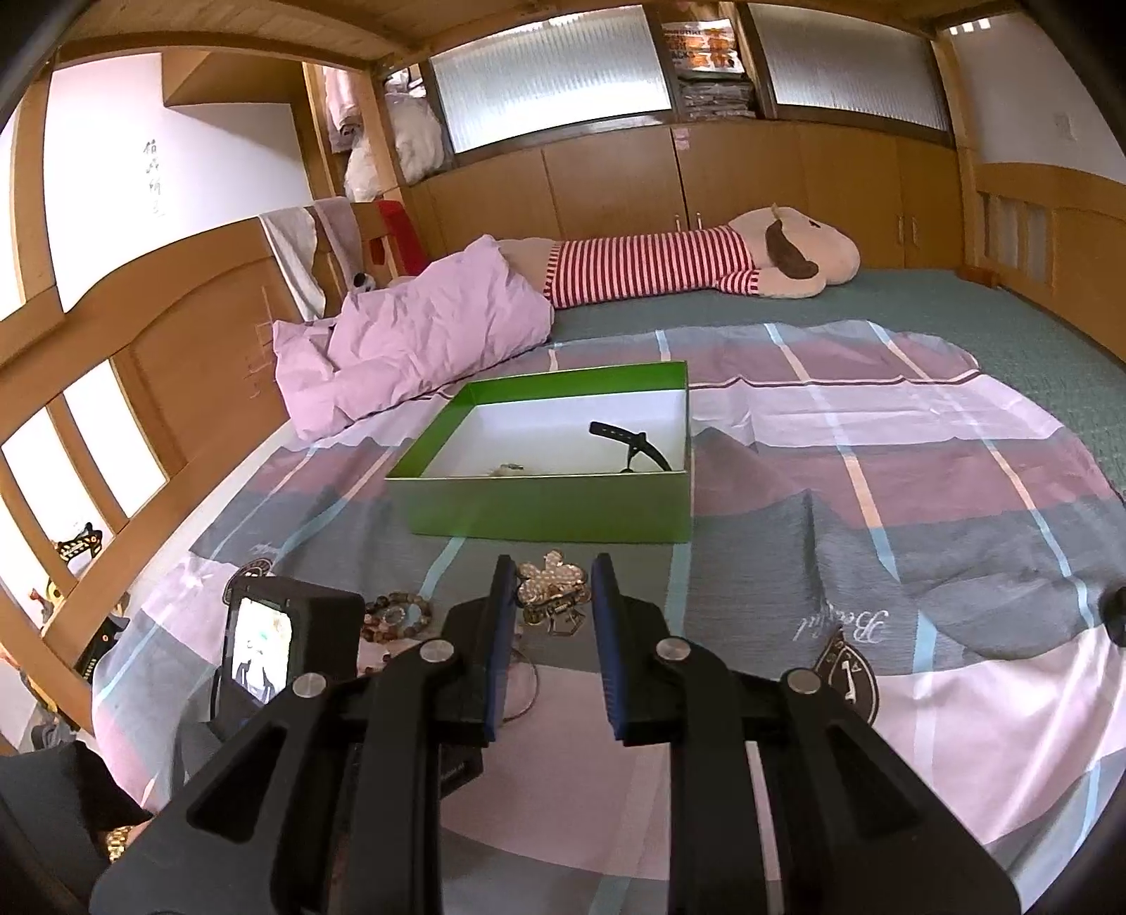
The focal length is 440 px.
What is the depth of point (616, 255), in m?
0.993
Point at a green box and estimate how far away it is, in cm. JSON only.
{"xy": [576, 493], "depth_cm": 33.0}
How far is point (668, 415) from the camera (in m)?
0.483
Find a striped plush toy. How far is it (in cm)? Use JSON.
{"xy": [775, 252], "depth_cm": 82.6}
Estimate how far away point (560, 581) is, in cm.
12.4
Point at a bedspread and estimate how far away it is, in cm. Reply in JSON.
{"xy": [877, 490], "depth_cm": 31.6}
